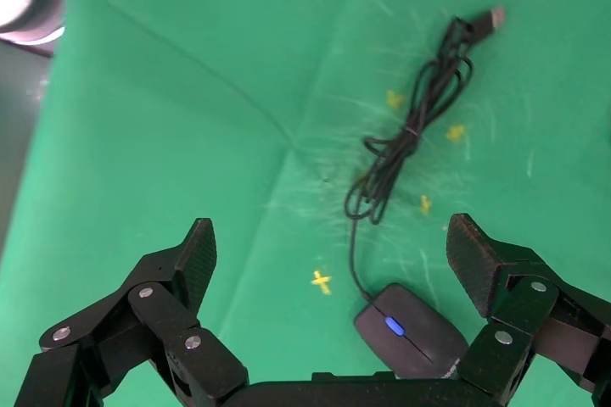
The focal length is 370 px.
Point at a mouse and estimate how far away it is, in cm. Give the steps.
Position in the image: (412, 329)
Opposite edges: (384, 364), (436, 312)
Span in pixels = √((436 − 384)² + (364 − 312)²) = 74 px
Real span ≈ 6.0 cm
Distance from the camera = focal length × real span / span in pixels = 370 × 6.0 / 74 = 30.0 cm
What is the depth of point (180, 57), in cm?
23.0
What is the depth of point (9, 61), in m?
0.217
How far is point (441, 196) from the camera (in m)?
0.281
